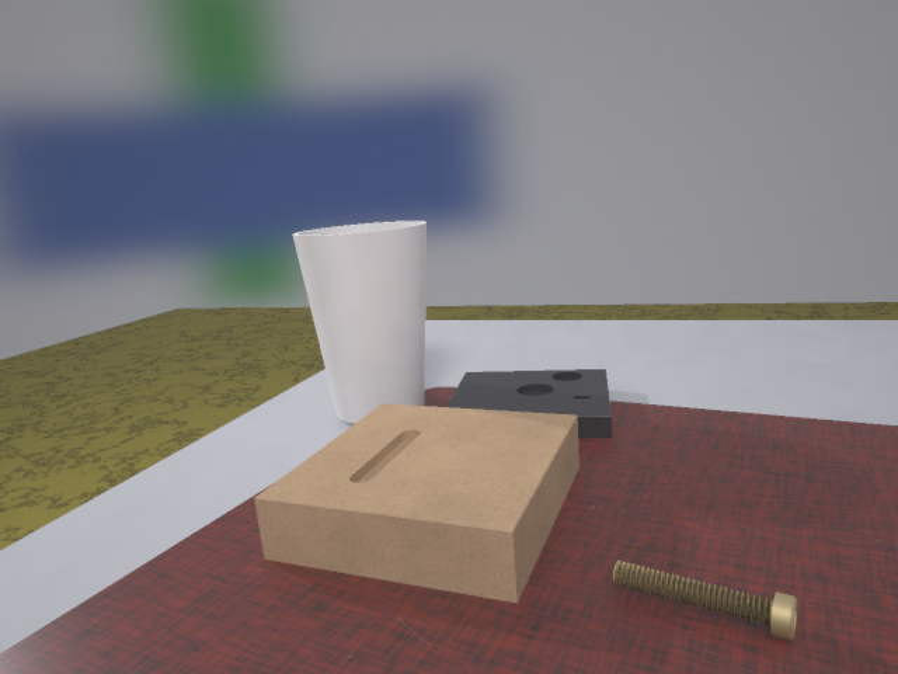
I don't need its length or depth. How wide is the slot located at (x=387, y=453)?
0.010 metres.
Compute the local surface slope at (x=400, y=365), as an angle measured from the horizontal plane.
84 deg.
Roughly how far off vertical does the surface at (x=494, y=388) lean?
90 deg.
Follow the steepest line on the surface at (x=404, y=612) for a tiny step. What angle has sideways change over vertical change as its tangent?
90 deg.
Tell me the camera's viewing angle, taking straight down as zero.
76 deg.
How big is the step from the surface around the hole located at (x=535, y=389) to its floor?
0.004 metres.
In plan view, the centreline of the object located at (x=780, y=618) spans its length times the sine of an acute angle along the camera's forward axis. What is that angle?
33 deg.
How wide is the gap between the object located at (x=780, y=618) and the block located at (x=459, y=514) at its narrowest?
0.029 metres.
